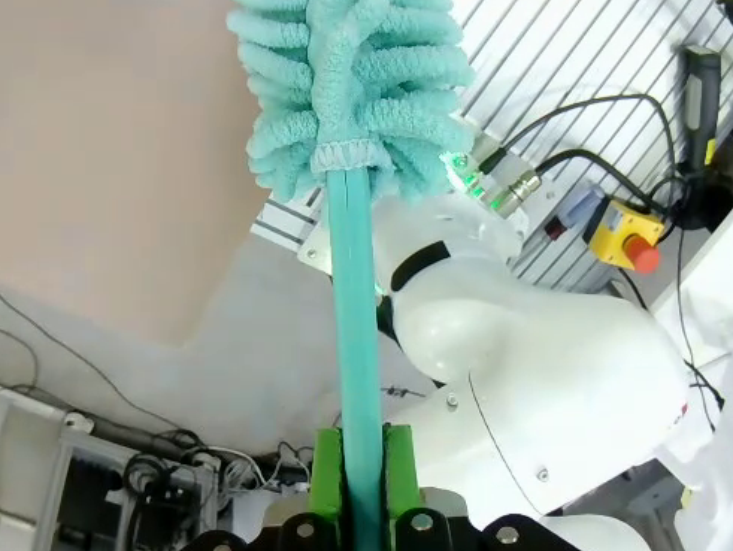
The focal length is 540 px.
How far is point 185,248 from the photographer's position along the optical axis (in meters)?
0.455

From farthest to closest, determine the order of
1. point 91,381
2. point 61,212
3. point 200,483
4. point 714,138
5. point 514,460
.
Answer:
point 200,483 → point 91,381 → point 714,138 → point 61,212 → point 514,460

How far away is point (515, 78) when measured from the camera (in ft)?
1.830

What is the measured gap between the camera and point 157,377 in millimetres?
1675

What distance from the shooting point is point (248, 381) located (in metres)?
1.741

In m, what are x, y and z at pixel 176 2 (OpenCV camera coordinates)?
(-0.132, -0.197, 0.338)

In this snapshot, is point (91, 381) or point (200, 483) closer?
point (91, 381)

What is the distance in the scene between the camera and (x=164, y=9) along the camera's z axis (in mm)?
339

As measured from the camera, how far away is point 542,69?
55.7 cm

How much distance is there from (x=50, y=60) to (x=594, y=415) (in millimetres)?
445

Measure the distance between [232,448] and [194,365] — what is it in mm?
435

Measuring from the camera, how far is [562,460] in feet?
0.953

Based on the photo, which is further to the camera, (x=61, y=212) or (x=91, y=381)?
(x=91, y=381)

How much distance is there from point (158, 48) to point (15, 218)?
7.88 inches

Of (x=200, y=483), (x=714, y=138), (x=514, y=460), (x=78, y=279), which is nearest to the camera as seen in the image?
(x=514, y=460)

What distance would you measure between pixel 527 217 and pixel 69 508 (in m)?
1.881

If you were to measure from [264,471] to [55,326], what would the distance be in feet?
3.178

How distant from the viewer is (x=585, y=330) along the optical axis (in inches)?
12.15

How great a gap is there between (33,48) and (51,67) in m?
0.022

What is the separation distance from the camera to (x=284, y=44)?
0.119 metres

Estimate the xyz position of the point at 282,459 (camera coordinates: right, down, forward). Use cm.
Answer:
(-31.4, 69.9, 197.1)

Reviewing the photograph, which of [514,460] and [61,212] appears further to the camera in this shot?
[61,212]

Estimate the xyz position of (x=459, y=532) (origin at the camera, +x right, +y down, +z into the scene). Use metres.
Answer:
(0.020, 0.053, 0.103)
